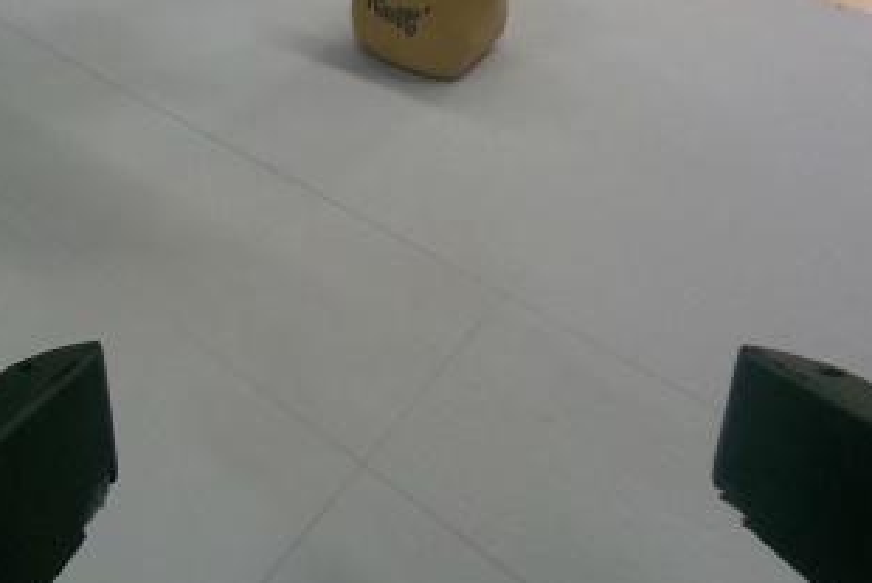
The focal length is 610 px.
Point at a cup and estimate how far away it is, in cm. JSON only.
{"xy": [431, 29], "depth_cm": 30.5}
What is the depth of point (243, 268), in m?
0.264
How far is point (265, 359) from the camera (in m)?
0.238
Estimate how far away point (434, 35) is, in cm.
30.8
